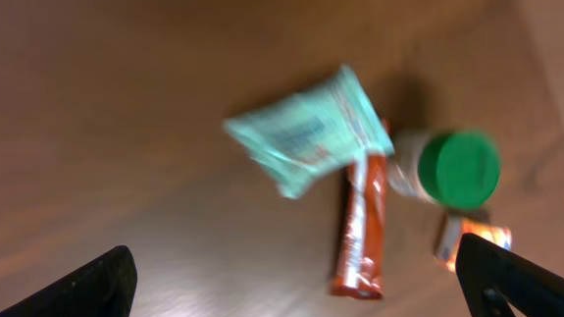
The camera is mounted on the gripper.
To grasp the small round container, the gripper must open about 5.9cm.
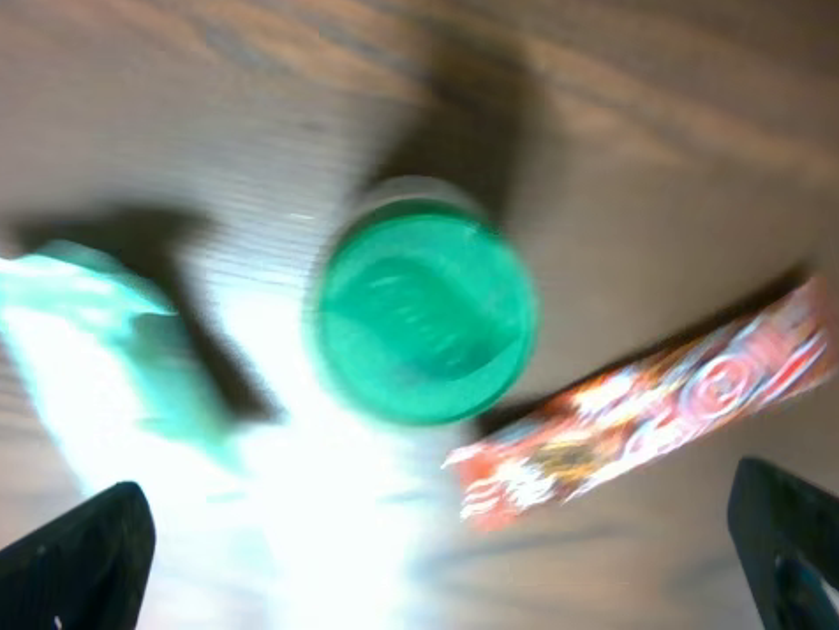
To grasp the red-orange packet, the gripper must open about 4.1cm.
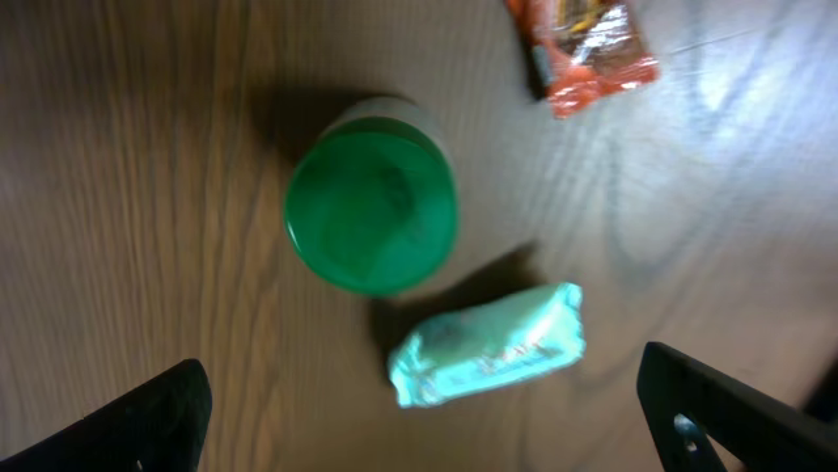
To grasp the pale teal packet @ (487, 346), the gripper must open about 4.7cm.
